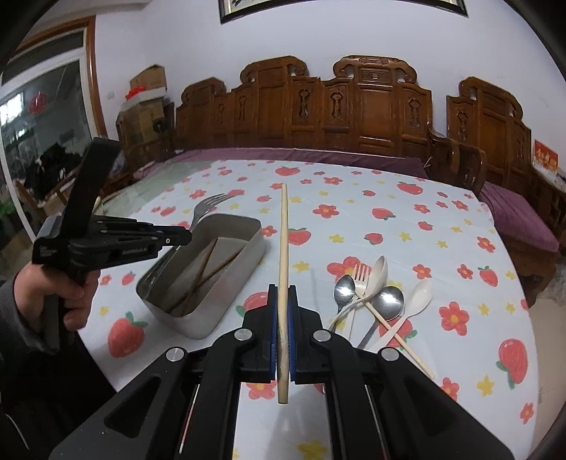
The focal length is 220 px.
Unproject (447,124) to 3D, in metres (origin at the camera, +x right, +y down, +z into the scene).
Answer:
(0.990, -0.683, 0.882)

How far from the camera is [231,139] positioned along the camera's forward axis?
61.20 inches

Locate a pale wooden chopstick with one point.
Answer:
(283,241)

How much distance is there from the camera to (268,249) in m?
0.381

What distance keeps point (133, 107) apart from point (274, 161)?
176.4 cm

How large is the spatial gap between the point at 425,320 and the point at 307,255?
0.697 feet

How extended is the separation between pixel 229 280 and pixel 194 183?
53.8 centimetres

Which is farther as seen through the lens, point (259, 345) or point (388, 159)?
point (388, 159)

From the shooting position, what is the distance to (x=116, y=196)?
29.94 inches

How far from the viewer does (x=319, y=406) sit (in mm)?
172

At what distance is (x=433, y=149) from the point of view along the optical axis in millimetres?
826

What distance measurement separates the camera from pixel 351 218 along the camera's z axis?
433mm

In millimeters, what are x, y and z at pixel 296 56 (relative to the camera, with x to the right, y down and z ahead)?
(99, -1230, 1087)

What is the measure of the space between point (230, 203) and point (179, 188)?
0.280 meters

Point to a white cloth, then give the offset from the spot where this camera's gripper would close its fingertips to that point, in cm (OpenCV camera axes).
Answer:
[389,219], offset (22.5, -7.6, 28.9)

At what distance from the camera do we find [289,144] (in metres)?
1.366

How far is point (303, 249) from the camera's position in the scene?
37.2cm

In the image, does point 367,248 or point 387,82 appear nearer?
point 367,248

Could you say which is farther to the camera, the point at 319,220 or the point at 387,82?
the point at 387,82
